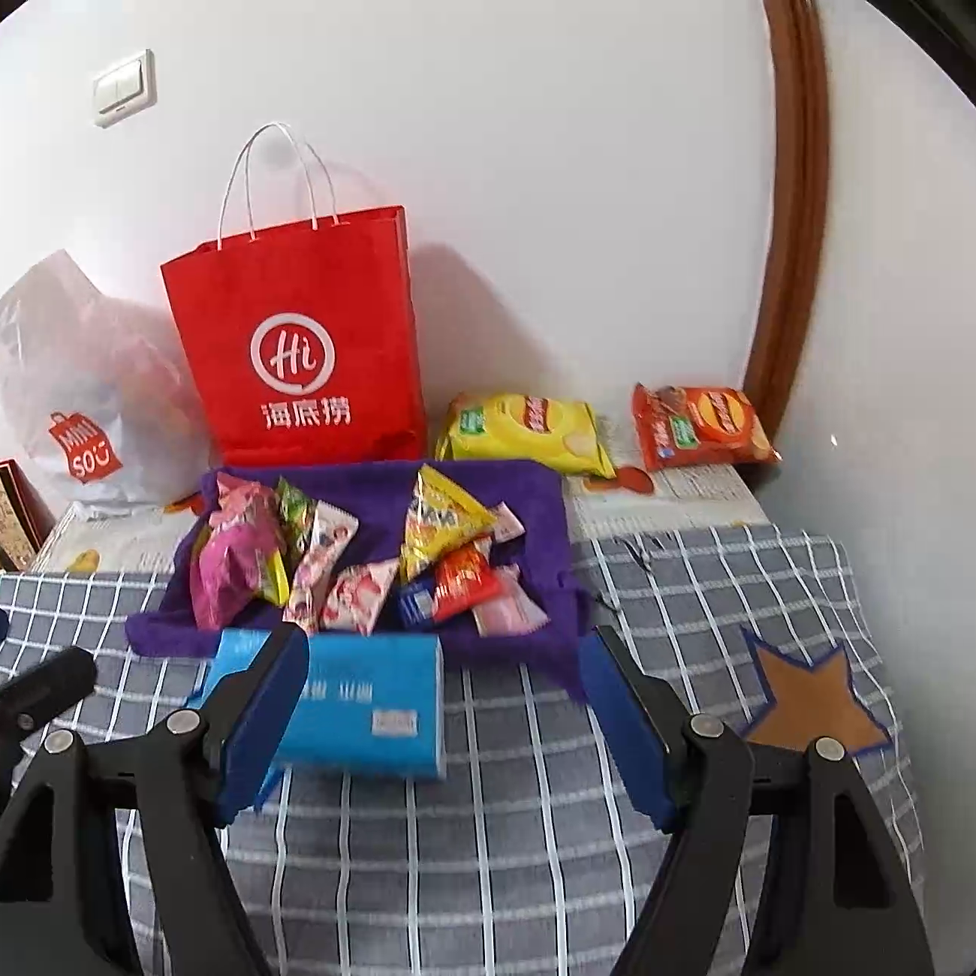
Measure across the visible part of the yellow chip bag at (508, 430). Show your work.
Real size ≈ 16.8 cm
Endpoints: (447, 423), (599, 441)
Size in the image = sqrt((599 - 447)^2 + (441 - 423)^2) = 153 px
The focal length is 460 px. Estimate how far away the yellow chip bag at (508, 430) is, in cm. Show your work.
Depth = focal length * real size / size in the image = 460 * 16.8 / 153 = 50.5 cm
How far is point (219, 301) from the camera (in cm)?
35.7
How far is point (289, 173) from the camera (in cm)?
37.9
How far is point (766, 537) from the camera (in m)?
0.394
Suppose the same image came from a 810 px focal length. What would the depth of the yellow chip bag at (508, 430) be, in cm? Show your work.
Depth = focal length * real size / size in the image = 810 * 16.8 / 153 = 88.9 cm
